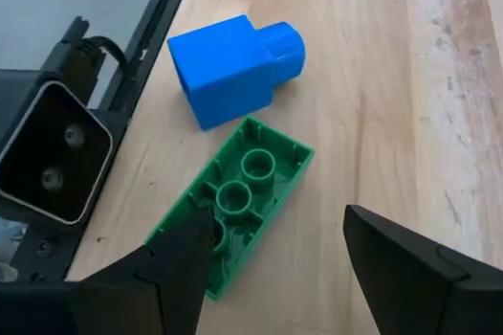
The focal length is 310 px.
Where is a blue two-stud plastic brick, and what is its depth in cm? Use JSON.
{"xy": [237, 60], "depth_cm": 12.7}
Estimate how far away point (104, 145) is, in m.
0.13
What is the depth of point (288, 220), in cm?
12.8
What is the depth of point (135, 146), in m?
0.15
